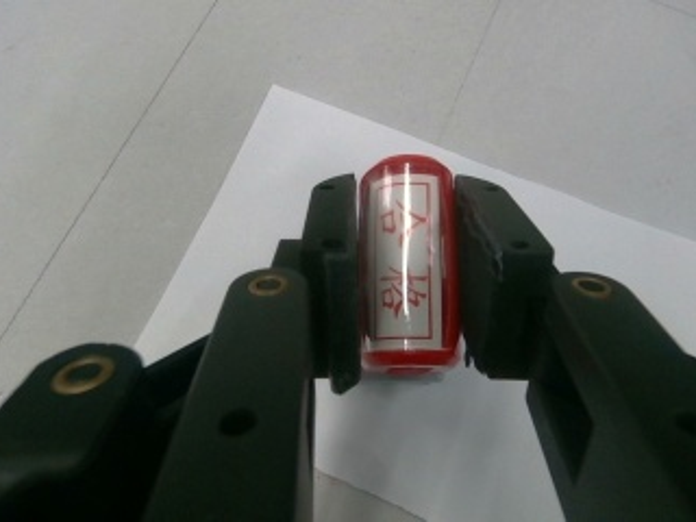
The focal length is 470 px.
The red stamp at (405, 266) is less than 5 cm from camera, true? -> no
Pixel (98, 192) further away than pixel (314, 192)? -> yes
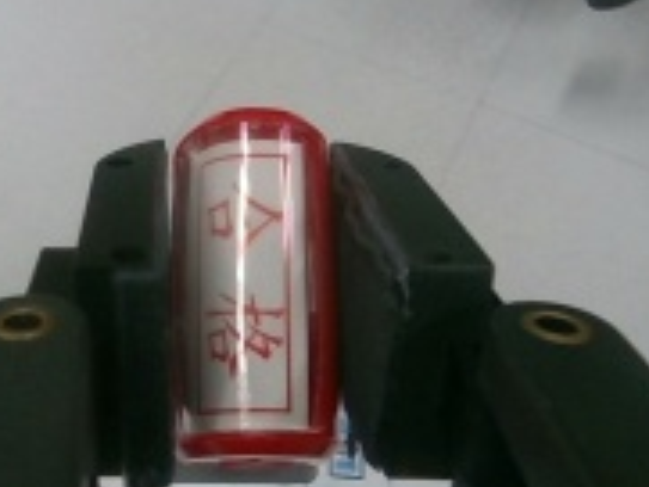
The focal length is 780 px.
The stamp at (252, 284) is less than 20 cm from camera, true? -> yes
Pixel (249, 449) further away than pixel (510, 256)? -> no
